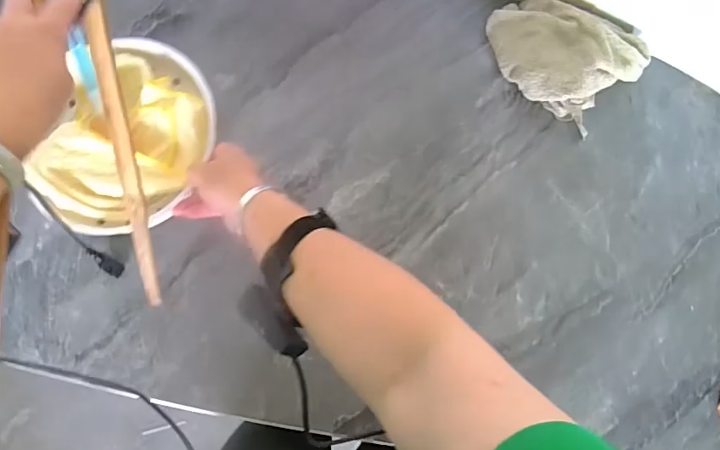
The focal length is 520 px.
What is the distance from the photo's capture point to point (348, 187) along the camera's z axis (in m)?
0.624

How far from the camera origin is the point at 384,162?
0.631 m

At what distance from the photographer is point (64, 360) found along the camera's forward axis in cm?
56.3

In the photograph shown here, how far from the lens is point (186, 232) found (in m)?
0.598

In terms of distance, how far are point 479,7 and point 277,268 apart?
48.6cm

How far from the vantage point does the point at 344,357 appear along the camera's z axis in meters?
0.356

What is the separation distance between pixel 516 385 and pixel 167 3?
0.614 metres

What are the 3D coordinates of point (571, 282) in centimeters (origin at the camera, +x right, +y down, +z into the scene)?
(28.1, 6.4, 64.8)

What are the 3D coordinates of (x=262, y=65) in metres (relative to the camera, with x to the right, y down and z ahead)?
(-0.113, -0.202, 0.628)

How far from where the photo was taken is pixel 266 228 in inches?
16.98

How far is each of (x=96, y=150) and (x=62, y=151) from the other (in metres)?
0.038

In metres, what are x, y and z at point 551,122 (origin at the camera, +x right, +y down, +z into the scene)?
(0.262, -0.143, 0.665)

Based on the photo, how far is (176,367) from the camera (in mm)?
580

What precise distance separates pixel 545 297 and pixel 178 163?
0.475 metres

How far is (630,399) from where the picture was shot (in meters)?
0.656

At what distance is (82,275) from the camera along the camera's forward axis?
57.6 cm
